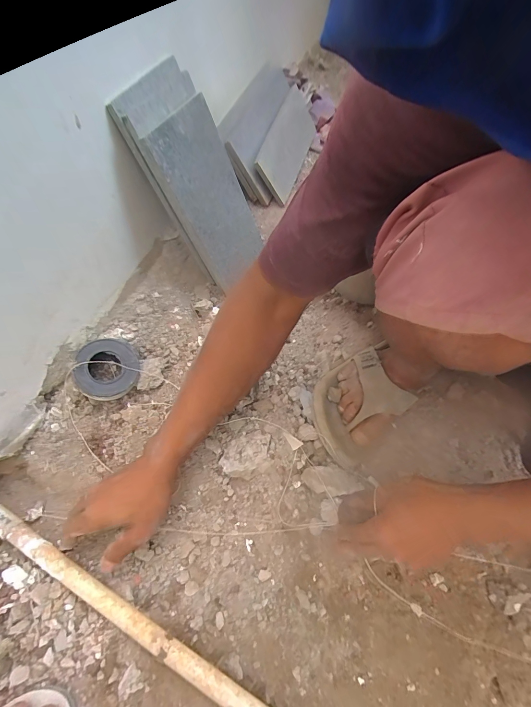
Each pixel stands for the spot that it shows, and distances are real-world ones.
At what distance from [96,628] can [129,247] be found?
526 millimetres

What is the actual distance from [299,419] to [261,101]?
73.8 cm

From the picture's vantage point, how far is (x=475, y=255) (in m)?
0.165

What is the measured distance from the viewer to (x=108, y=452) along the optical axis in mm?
452

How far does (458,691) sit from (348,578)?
15.2cm

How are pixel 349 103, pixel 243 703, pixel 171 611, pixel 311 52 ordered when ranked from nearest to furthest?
pixel 349 103 → pixel 243 703 → pixel 171 611 → pixel 311 52

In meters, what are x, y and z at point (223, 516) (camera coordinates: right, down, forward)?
(-0.059, 0.230, 0.453)

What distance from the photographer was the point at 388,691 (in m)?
0.373

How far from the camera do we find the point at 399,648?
0.377 metres

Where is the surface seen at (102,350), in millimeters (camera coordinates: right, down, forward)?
(-230, -4, 454)

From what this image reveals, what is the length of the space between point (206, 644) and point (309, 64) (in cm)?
140.4

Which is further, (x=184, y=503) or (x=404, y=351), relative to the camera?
(x=404, y=351)

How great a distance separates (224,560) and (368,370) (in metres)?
0.339

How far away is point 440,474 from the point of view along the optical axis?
0.477m

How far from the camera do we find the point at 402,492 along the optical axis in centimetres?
36.3

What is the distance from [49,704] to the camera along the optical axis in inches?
13.15

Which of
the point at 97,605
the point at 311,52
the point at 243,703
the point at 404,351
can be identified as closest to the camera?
the point at 243,703

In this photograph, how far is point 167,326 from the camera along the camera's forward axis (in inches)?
21.43

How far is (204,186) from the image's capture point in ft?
1.621

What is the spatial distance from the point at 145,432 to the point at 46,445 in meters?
0.143

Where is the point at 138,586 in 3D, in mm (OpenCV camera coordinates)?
(-167, 307, 422)

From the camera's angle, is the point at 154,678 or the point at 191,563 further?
the point at 191,563

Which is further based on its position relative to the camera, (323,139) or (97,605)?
(323,139)
